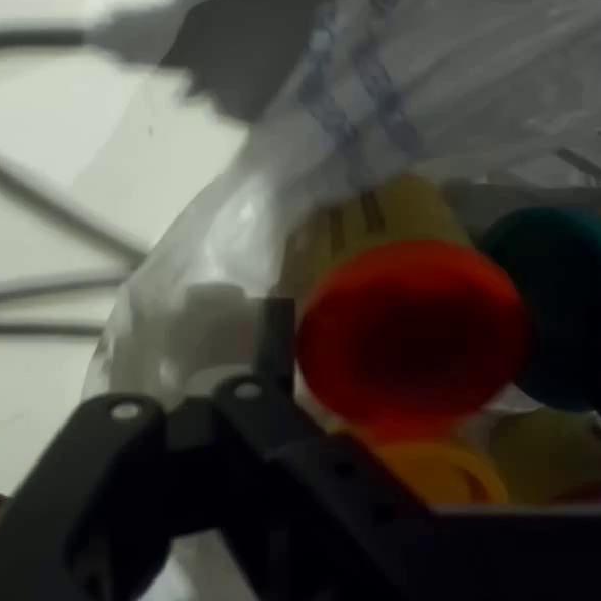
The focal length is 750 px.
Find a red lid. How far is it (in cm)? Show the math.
Position in the image: (413, 330)
Edge pixels: (315, 394), (507, 278)
Span in the image = √((507 - 315)² + (394 - 278)²) = 224 px
True span ≈ 4.6 cm
Distance = focal length · true span / span in the image = 750 · 4.6 / 224 = 15.4 cm
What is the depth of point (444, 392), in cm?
15.9
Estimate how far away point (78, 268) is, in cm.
22.2
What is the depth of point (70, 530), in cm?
8.9
